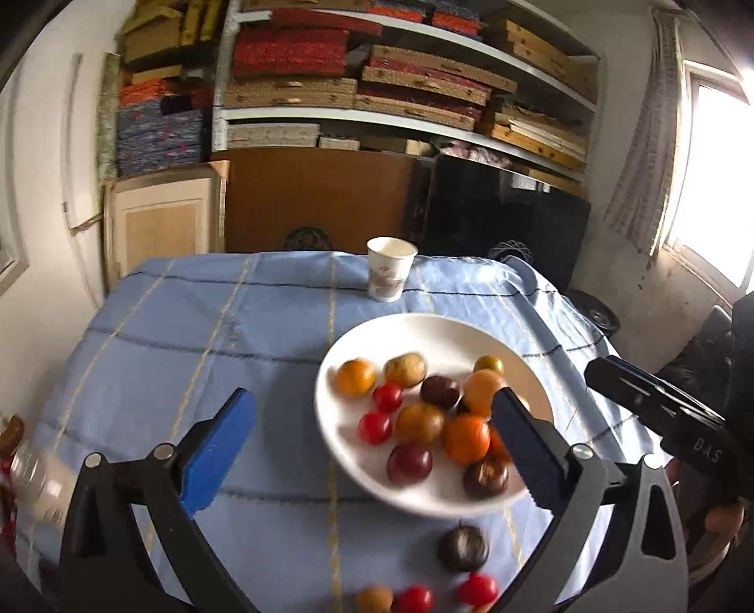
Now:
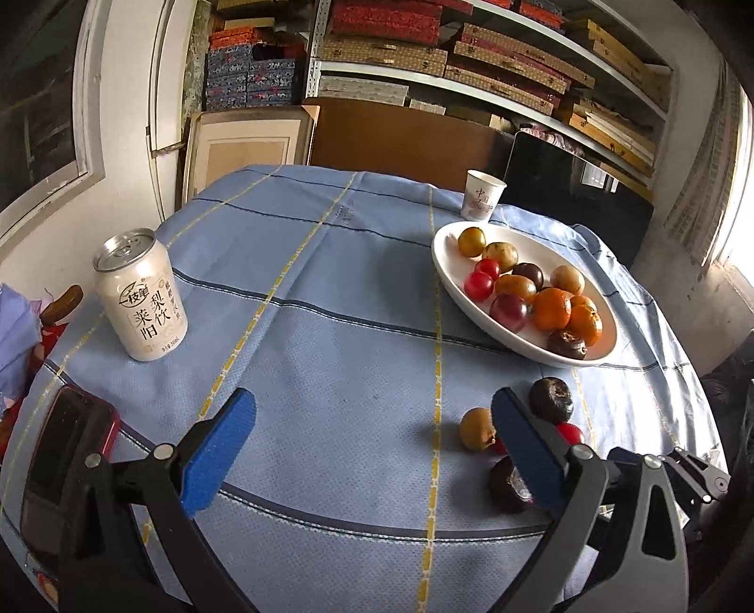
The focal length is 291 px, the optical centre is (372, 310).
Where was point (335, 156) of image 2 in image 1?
[248, 213]
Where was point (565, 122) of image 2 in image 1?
[487, 135]
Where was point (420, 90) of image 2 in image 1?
[330, 126]
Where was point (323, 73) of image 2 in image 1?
[229, 123]
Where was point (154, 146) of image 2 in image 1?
[73, 224]
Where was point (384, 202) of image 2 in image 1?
[279, 297]
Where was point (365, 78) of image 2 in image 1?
[272, 122]
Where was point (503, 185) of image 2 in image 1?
[412, 253]
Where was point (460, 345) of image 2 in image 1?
[358, 506]
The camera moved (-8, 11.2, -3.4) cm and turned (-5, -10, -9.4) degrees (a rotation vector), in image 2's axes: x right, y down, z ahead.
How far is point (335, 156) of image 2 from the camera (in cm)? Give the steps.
In image 1: (248, 213)
Lens distortion: too large to triangulate
Depth ≈ 117.0 cm
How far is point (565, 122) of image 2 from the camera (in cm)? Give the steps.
In image 1: (487, 135)
Lens distortion: too large to triangulate
Depth ≈ 91.4 cm
